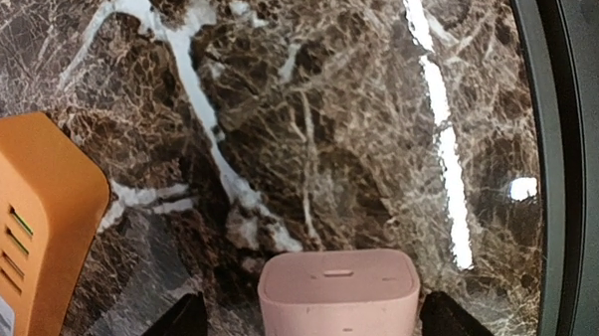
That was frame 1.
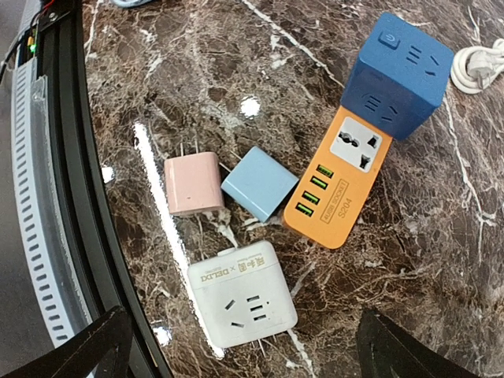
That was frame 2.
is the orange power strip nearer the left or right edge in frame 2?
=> right
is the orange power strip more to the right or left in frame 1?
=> left
